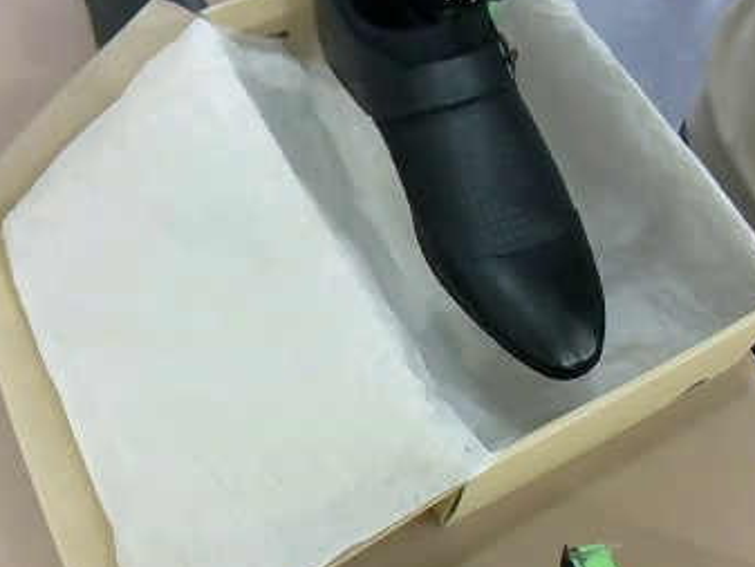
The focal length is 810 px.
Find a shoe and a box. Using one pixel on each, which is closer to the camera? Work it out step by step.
Shoe: pixel (426, 68), depth ~ 36.7 cm
Box: pixel (281, 10), depth ~ 48.9 cm
Comparison: 36.7 < 48.9
Closer: shoe
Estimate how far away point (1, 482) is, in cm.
47.7
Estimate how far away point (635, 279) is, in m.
0.523
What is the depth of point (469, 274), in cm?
38.9
